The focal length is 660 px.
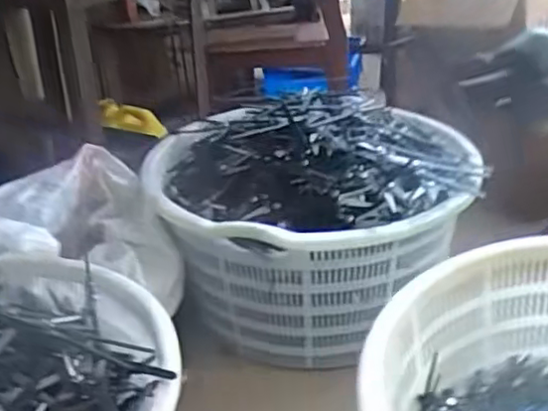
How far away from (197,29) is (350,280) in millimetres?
973

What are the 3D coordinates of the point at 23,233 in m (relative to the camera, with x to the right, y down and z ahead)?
(-0.424, 0.048, 1.142)

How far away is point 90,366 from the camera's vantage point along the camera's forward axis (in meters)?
0.795

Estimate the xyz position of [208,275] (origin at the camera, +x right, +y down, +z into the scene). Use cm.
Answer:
(-11.7, 12.6, 119.8)

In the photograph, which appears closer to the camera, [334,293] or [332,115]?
[334,293]

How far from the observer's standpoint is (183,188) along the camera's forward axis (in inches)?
53.53

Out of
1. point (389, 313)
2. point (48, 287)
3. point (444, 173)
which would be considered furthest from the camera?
point (444, 173)

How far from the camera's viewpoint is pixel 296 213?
1138 millimetres

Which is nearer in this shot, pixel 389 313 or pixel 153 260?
pixel 389 313

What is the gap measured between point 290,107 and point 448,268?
53.8 cm

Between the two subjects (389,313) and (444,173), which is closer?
(389,313)

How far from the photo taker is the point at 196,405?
1.146m

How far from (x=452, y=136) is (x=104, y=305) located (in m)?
0.769

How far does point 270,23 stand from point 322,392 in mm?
1185

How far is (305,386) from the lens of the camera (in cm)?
119.6

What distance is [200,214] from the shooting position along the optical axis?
1.130 meters

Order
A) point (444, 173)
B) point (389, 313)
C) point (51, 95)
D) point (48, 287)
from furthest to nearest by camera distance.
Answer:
point (51, 95)
point (444, 173)
point (48, 287)
point (389, 313)

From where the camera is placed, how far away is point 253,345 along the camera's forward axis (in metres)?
1.236

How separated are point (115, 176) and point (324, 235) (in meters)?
0.521

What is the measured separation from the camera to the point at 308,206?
113.8 centimetres

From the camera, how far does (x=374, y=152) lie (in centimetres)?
119.4

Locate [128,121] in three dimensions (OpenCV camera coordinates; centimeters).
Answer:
(-40.5, -23.4, 186.6)

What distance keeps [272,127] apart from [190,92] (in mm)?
847
